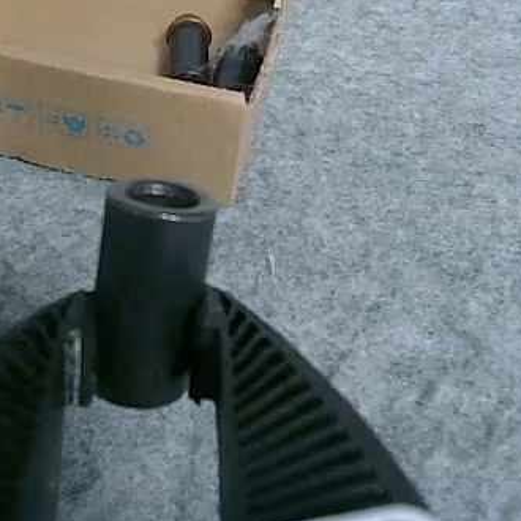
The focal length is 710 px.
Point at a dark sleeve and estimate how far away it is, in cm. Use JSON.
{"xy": [146, 292], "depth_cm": 10.8}
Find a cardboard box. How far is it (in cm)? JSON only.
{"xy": [54, 117], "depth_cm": 25.5}
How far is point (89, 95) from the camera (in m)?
0.243
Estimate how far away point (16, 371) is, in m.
0.101
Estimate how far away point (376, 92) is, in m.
0.318
